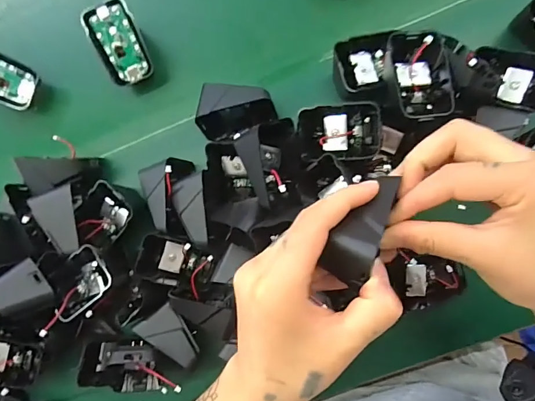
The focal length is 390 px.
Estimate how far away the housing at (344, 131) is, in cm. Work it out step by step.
Edge pixels: (296, 131), (382, 131)
Physical size ≈ 7.1 cm
Size in the image = 382 - 296 = 86 px
Depth = focal length · physical size / size in the image = 390 · 7.1 / 86 = 32.2 cm
